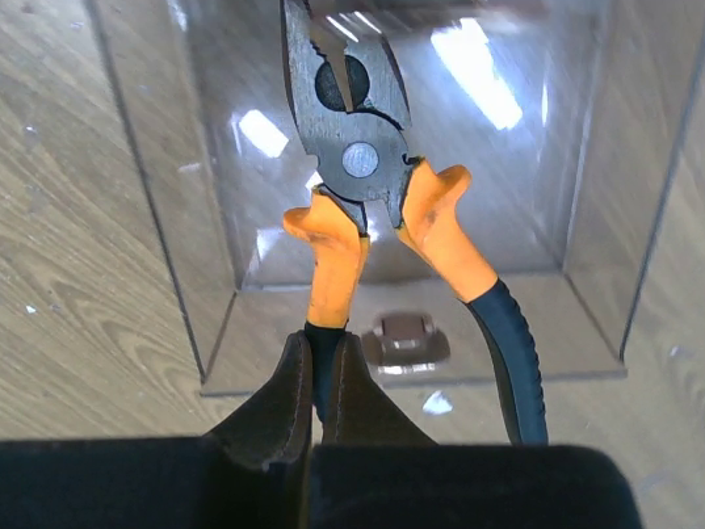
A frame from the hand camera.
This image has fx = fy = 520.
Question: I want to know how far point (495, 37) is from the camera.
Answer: That's 193 mm.

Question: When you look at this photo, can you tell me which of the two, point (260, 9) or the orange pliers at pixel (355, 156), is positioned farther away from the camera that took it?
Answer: Point (260, 9), it's more distant.

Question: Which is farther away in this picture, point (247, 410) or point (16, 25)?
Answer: Looks like point (16, 25).

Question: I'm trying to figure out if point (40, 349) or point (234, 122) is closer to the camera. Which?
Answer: Point (234, 122), it seems.

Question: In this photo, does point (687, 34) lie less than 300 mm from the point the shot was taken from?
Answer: Yes.

